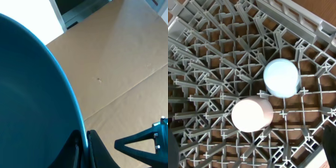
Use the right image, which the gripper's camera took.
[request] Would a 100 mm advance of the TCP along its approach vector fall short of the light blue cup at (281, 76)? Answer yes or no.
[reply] yes
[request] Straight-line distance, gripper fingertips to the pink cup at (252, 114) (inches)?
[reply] 6.7 in
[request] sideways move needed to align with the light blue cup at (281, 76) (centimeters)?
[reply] 5.9 cm to the right
